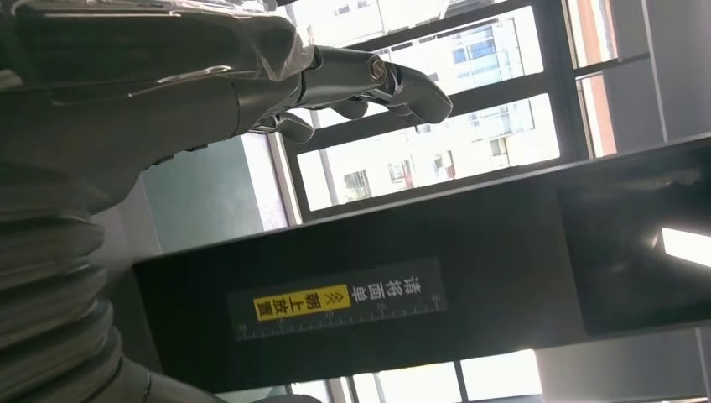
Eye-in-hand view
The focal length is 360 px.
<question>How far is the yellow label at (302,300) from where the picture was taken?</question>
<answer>Maybe 34.8 centimeters.</answer>
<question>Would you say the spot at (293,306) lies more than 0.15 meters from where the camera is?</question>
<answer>yes</answer>
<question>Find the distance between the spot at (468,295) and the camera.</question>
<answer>I'd say 32.1 centimeters.</answer>
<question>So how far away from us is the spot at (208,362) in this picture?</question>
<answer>37.2 centimeters or so.</answer>
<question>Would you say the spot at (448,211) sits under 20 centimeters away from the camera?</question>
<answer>no</answer>
